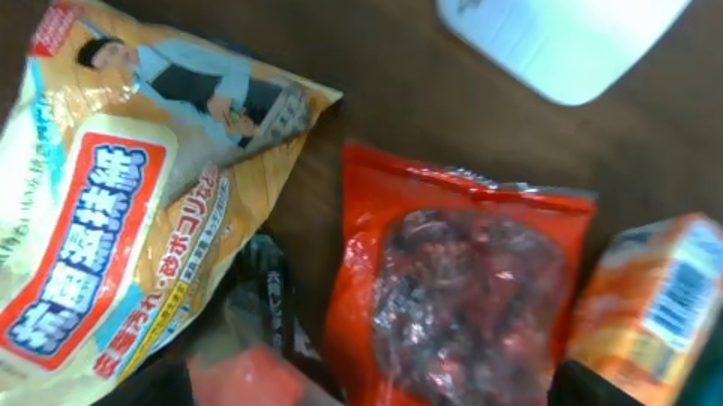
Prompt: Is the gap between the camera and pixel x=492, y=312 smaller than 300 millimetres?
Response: Yes.

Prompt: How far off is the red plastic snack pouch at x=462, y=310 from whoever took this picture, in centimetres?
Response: 18.2

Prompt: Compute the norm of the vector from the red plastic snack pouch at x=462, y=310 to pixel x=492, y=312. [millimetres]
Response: 12

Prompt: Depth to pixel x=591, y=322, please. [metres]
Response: 0.182

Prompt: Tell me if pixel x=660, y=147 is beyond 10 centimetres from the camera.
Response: Yes.

